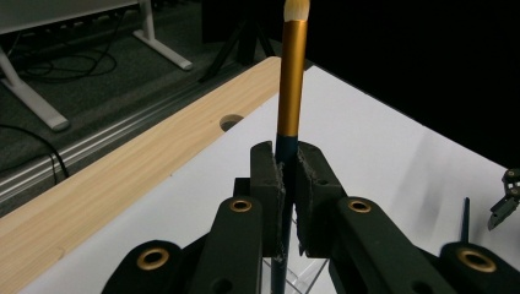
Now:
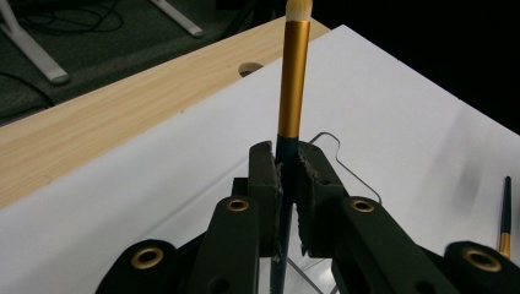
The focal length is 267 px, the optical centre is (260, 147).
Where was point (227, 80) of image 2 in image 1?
[210, 136]
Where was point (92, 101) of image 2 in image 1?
[93, 172]
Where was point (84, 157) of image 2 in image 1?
[90, 226]
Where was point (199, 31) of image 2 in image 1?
[189, 64]
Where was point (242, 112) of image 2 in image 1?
[223, 167]
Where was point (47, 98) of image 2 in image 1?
[50, 146]
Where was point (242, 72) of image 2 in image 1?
[223, 126]
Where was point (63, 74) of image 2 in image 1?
[63, 121]
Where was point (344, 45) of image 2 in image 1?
[314, 87]
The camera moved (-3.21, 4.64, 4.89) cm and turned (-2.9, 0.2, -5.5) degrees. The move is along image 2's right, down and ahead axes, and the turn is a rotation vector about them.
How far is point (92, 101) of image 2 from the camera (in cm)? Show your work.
Match in image 1: (93, 172)
Lens distortion: small
With the camera's turn undone = (93, 172) rotated by (2.9, -0.2, 5.5) degrees = (91, 142)
Disparity in y = 142 - 101 = 41 px
Pixels from centre = 142 - 147 = -5 px
Depth = (focal length * move down - pixels from centre * move ahead) / disparity = (267 * 4.64 - (-5) * 4.89) / 41 = (1238.88 - (-24.45)) / 41 = 1263.33 / 41 = 30.8 cm
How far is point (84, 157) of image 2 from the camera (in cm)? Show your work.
Match in image 1: (90, 226)
Lens distortion: small
With the camera's turn undone = (90, 226) rotated by (2.9, -0.2, 5.5) degrees = (85, 195)
Disparity in y = 195 - 157 = 38 px
Pixels from centre = 195 - 147 = 48 px
Depth = (focal length * move down - pixels from centre * move ahead) / disparity = (267 * 4.64 - 48 * 4.89) / 38 = (1238.88 - 234.72) / 38 = 1004.16 / 38 = 26.4 cm
